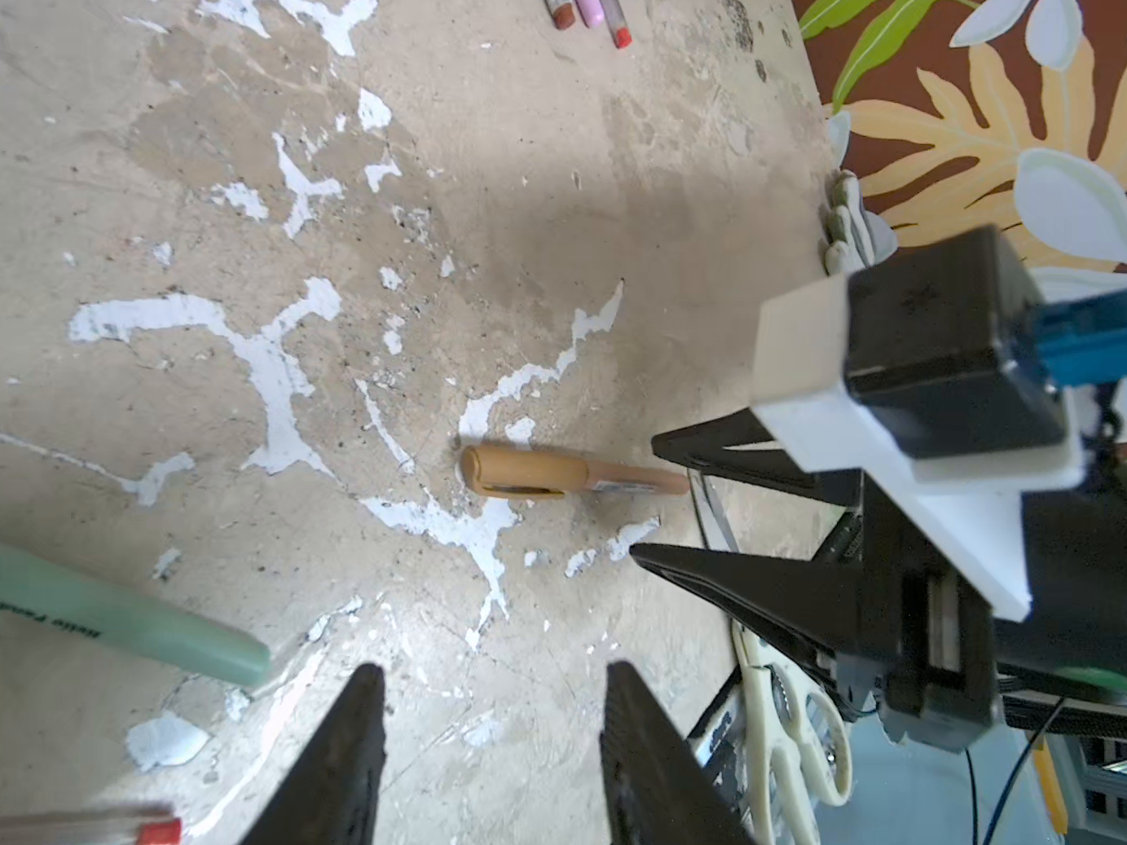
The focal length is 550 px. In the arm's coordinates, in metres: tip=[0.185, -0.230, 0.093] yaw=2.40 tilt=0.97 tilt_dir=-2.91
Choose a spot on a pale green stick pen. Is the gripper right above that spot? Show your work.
Pale green stick pen: pixel (54, 587)
Spot straight below the gripper: (312, 643)
Gap right in the image ~ -0.062 m
Gap up in the image ~ 0.016 m
Image right, in the arm's axes = (cos(yaw), sin(yaw)) = (cos(2.40), sin(2.40)) = (-0.737, 0.675)
Image up, in the arm's axes = (-sin(yaw), cos(yaw)) = (-0.675, -0.737)
Move = gap right * image right + gap up * image up = -0.062 * (-0.737, 0.675) + 0.016 * (-0.675, -0.737) = (0.035, -0.054) m
New position = tip + move = (0.185, -0.230) + (0.035, -0.054) = (0.220, -0.284) m
Distance to move = sqrt(0.035**2 + (-0.054)**2) = 0.064 m
Lined up (within 0.02 m)? 0.064 >= 0.02, so no
